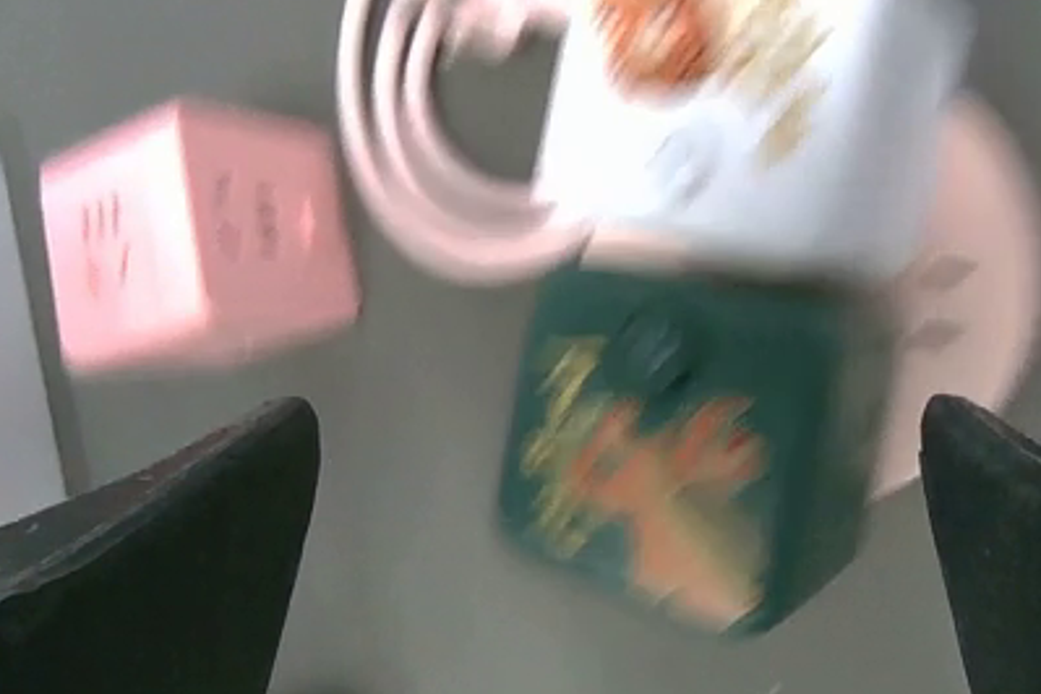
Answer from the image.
### Nudge the round pink socket a little rightward in the picture: are the green cube seen at <700, 416> and the round pink socket then closer together or further apart?
Further apart

### If the round pink socket drifted to the right in the image and the green cube seen at <700, 416> didn't move, would the two get closer horizontally?
No

### If y counts upward from the bottom of the image, does min(y of the green cube seen at <700, 416>, y of the round pink socket) equal the y of the green cube seen at <700, 416>?
Yes

